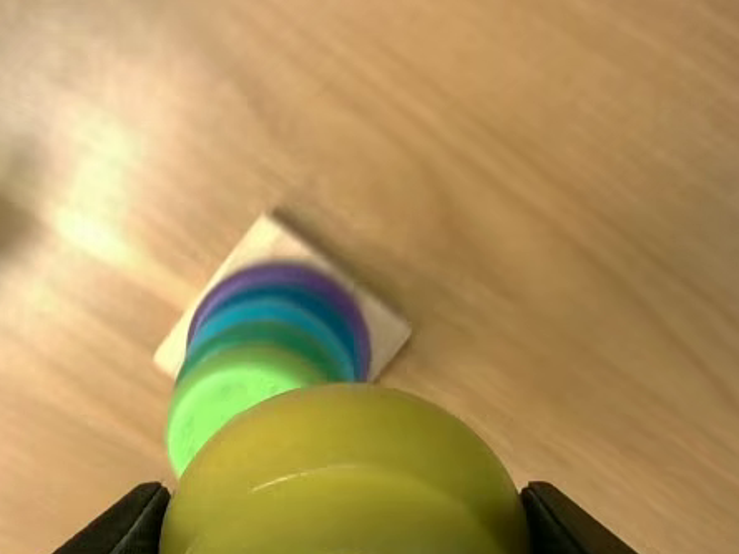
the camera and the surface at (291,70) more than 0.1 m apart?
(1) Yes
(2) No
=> (1) Yes
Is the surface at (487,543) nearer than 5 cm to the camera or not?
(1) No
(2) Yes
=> (1) No
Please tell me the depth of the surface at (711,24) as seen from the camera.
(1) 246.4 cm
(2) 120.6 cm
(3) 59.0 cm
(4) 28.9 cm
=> (4) 28.9 cm
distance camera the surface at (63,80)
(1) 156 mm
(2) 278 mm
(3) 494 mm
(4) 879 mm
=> (2) 278 mm
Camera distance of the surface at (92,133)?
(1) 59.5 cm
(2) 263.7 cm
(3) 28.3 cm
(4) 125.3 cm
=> (3) 28.3 cm
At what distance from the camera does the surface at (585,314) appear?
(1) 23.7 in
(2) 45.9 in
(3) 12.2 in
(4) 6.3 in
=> (3) 12.2 in
